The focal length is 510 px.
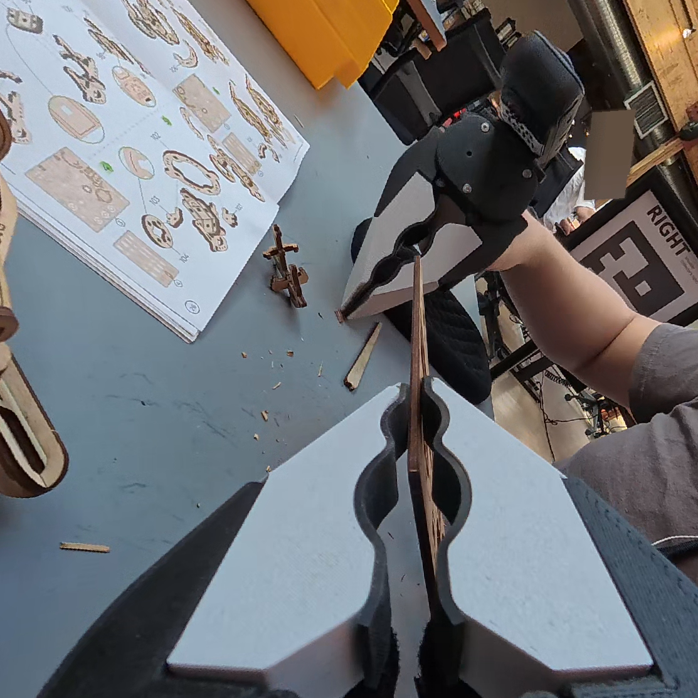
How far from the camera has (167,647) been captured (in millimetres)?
66

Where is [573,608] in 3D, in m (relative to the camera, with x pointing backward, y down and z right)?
(-0.062, 0.037, 0.032)

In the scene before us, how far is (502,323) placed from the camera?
349.3 cm

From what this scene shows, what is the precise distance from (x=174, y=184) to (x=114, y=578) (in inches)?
7.25

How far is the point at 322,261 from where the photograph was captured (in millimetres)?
373

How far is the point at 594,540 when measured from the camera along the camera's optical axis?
2.87 inches

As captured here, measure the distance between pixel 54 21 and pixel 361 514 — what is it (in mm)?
270

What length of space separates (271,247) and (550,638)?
29.6cm

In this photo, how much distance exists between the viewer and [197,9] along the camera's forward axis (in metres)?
0.446

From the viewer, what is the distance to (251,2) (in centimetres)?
55.3

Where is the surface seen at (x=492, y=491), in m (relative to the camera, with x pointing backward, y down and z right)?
(-0.087, 0.026, 0.027)

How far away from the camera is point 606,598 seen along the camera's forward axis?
0.063m

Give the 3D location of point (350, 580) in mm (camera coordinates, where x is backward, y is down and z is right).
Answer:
(-72, 35, 1)

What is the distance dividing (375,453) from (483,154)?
29.9cm

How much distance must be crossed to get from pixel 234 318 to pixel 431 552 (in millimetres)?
169

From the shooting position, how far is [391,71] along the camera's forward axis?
91.75 inches

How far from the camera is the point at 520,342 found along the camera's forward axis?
3501 mm
